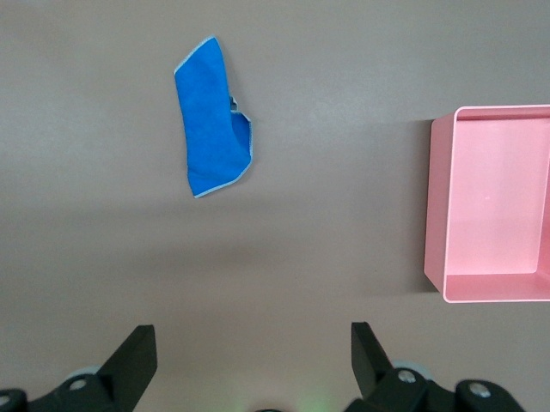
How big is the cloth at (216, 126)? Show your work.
Physical span ≈ 26.2 cm
Endpoints: (205, 39), (224, 186)
Apparent span = √((224 − 205)² + (186 − 39)²) = 148 px
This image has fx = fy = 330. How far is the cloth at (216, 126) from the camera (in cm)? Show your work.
Depth = focal length × physical span ÷ apparent span = 330 × 26.2 ÷ 148 = 58.4 cm
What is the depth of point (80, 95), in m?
0.610
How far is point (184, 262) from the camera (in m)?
0.662
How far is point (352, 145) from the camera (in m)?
0.617
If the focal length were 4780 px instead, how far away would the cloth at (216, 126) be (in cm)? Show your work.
Depth = focal length × physical span ÷ apparent span = 4780 × 26.2 ÷ 148 = 846.2 cm
